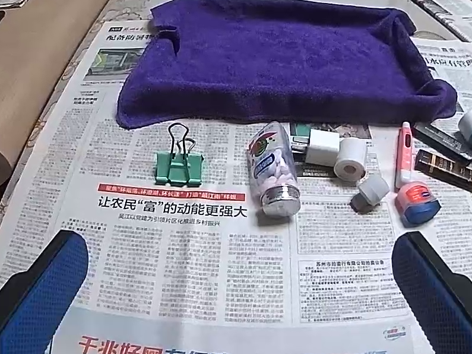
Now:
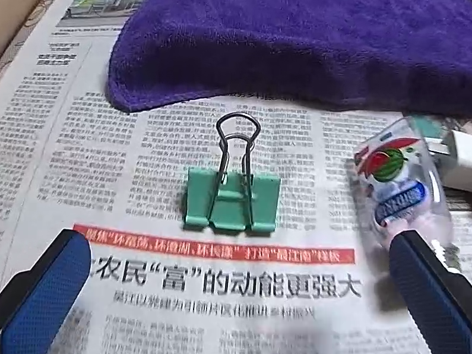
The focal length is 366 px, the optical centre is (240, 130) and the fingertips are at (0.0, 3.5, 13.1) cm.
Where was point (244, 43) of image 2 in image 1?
[190, 89]
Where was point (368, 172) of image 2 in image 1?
[252, 153]
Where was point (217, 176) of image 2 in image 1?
[170, 155]
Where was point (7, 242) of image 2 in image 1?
[62, 195]
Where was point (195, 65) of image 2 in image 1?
[165, 103]
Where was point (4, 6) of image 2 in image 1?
[47, 67]
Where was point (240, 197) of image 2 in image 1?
[182, 165]
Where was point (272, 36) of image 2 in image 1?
[210, 84]
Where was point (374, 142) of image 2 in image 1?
[256, 137]
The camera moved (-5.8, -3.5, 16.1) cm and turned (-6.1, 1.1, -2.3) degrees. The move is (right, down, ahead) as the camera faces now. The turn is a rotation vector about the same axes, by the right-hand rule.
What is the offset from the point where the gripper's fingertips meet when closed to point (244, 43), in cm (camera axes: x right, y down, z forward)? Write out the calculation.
Match in image 1: (190, 89)
Lens distortion: small
Corrected for the turn = (190, 89) rotated by (6.1, -1.1, 2.3) degrees = (184, 47)
Disparity in x = 184 - 244 = -60 px
Pixels from centre = 184 - 240 = -56 px
Depth = (focal length * move right - pixels from centre * move ahead) / disparity = (366 * (-5.8) - (-56) * 16.1) / (-60) = (-2122.8 - (-901.6)) / (-60) = -1221.2 / (-60) = 20.4 cm
Right of the camera: about 0.3 cm
Down from the camera: about -5.0 cm
From the fingertips = (right, down, depth) - fingertips = (0.3, -5.0, 20.4) - (0.0, 3.5, 13.1) = (0.3, -8.5, 7.3) cm
If I closed now, would that point be between the fingertips? no
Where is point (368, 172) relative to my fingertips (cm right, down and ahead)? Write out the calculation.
Match in image 1: (252, 153)
Lens distortion: small
Corrected for the turn = (252, 153) rotated by (6.1, -1.1, 2.3) degrees = (245, 114)
Disparity in x = 245 - 368 = -123 px
Pixels from centre = 245 - 240 = 5 px
Depth = (focal length * move right - pixels from centre * move ahead) / disparity = (366 * (-5.8) - 5 * 16.1) / (-123) = (-2122.8 - 80.5) / (-123) = -2203.3 / (-123) = 17.9 cm
Right of the camera: about 6.6 cm
Down from the camera: about 2.1 cm
From the fingertips = (right, down, depth) - fingertips = (6.6, 2.1, 17.9) - (0.0, 3.5, 13.1) = (6.6, -1.4, 4.8) cm
If I closed now, would that point be between the fingertips? no
